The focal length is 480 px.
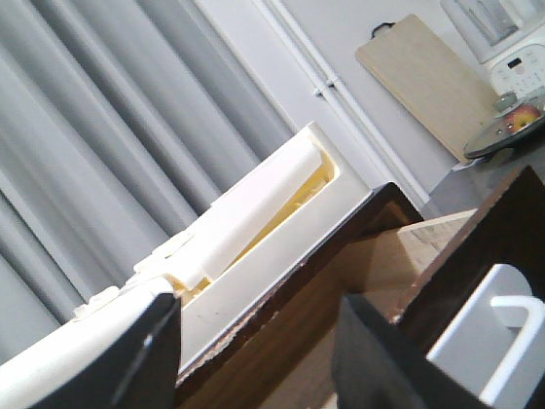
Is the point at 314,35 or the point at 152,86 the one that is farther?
the point at 314,35

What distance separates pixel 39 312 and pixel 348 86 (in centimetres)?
84.0

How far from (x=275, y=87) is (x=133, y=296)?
2.845ft

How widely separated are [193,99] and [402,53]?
0.619m

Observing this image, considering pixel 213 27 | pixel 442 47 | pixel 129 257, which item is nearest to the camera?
pixel 129 257

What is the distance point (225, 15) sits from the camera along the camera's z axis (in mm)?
1068

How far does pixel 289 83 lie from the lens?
1107 mm

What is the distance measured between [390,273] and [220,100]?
2.387 feet

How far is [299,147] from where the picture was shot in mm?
355

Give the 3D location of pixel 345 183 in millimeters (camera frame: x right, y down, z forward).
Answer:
(53, -16, 355)

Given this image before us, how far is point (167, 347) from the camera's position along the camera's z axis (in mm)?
101

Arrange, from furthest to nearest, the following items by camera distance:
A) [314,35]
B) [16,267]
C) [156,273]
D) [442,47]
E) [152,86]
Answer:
[442,47]
[314,35]
[152,86]
[16,267]
[156,273]

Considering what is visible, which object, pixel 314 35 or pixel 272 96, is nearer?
pixel 272 96

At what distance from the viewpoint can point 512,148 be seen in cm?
101.8

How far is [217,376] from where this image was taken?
0.927ft

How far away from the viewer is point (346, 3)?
4.103 ft

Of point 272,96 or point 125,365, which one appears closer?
point 125,365

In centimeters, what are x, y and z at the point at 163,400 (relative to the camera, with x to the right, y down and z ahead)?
(-2.2, 4.0, 9.9)

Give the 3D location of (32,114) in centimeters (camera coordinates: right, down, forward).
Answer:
(-40.7, -15.3, 80.4)

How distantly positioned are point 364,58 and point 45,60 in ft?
2.452

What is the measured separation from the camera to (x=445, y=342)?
0.204 m

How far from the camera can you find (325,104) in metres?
1.140

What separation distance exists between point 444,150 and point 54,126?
95.0cm
